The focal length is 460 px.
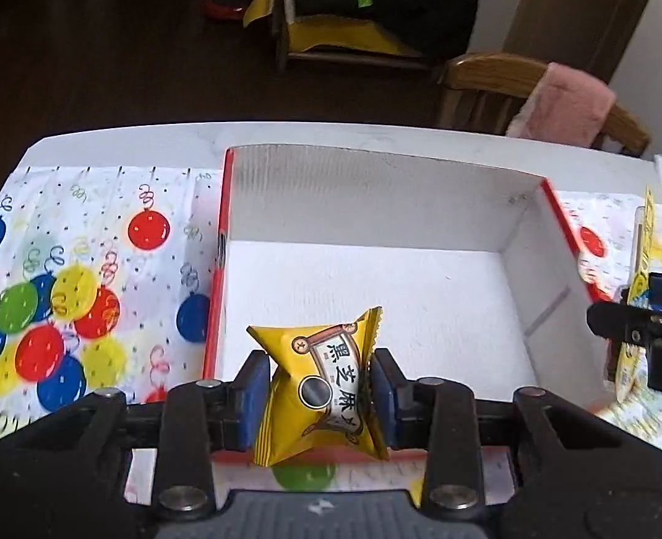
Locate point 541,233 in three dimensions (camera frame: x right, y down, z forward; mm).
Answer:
(188, -31, 382)

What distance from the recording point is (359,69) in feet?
6.680

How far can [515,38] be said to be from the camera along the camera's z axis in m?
1.999

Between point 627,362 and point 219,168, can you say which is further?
point 219,168

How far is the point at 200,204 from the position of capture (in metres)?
0.438

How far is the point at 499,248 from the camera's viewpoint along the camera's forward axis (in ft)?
1.486

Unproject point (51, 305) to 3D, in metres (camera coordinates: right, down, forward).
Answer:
(-0.237, 0.033, 0.343)

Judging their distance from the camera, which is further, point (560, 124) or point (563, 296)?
point (560, 124)

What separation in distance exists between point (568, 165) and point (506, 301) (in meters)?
0.300

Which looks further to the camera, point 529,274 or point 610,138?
point 610,138

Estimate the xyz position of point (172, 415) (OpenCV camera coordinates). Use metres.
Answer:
(-0.032, 0.030, 0.087)

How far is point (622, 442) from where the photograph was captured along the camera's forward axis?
0.070 m

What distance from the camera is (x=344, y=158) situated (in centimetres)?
35.8

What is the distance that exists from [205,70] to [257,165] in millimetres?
1804

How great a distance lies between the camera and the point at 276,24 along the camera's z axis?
70.22 inches

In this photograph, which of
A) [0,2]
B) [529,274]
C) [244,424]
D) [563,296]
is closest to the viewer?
[244,424]

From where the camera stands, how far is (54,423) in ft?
0.258

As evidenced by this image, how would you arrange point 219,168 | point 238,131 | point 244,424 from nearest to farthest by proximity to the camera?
point 244,424 < point 219,168 < point 238,131

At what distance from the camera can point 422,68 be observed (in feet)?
6.497

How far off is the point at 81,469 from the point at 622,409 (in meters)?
0.453

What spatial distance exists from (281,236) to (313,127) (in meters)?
0.189

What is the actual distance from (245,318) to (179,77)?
1808mm

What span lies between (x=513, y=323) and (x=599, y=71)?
258.8cm
